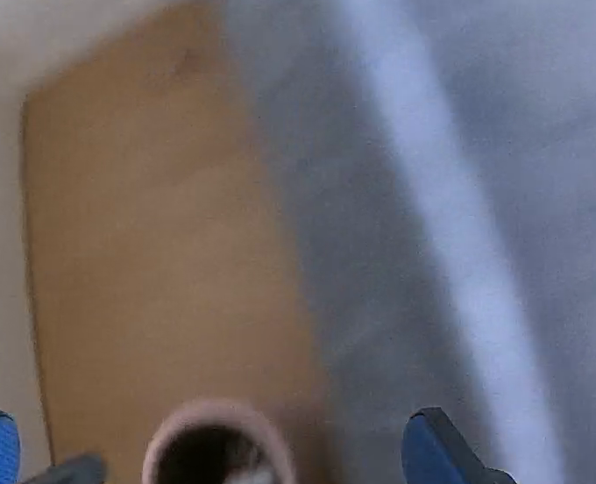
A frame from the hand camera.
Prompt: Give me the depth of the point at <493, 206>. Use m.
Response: Around 0.160m

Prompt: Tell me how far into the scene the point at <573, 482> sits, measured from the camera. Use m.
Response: Around 0.130m

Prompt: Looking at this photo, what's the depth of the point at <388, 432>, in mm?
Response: Around 158mm

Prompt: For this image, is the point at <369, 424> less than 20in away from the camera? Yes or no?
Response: Yes

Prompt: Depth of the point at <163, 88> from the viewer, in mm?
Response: Around 900mm

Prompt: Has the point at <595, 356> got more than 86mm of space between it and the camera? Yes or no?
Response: Yes

